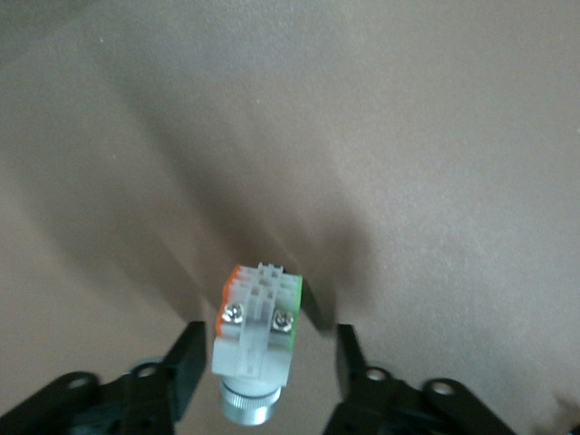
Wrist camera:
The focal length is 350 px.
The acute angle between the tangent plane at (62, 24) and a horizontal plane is 0 degrees.
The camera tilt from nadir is 14 degrees.
